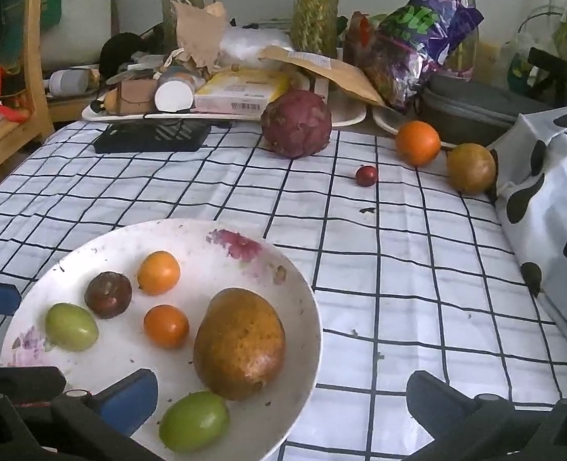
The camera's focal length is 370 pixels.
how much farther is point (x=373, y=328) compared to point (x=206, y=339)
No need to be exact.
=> 0.05 m
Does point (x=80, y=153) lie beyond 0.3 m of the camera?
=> yep
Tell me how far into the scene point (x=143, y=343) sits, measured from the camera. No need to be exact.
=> 0.22 m
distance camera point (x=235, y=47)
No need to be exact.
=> 0.55 m
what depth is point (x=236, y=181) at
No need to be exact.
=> 0.38 m
